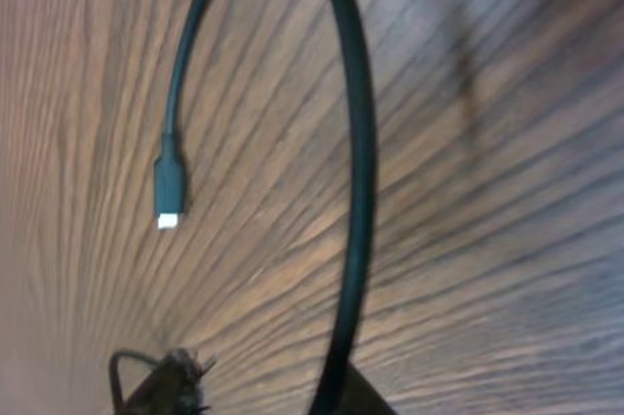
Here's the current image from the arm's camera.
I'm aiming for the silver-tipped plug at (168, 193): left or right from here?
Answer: Left.
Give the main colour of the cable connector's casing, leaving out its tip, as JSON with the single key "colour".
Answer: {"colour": "dark teal"}
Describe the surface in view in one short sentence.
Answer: The surface is brown with a streaky wood grain.
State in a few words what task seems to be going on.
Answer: Possibly handling a cable
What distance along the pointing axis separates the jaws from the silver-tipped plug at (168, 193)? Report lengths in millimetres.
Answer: 91 millimeters.
